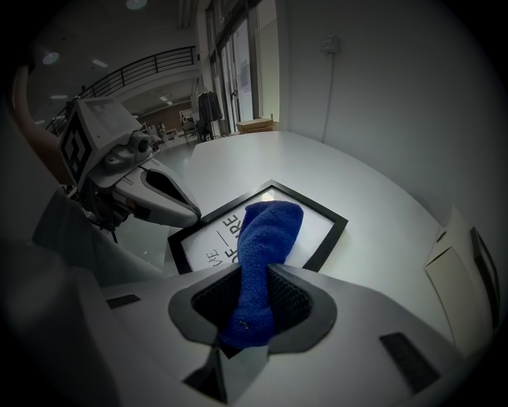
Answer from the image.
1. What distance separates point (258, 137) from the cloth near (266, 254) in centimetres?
62.3
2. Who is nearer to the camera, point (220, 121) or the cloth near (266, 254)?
cloth near (266, 254)
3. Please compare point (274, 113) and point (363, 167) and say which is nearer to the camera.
point (363, 167)
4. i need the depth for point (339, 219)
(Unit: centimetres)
14.7
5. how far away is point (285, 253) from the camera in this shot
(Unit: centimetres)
11.1
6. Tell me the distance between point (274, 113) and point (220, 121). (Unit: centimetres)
246.8
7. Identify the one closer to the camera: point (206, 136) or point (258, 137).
point (258, 137)
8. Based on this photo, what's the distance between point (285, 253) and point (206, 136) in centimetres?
406.5
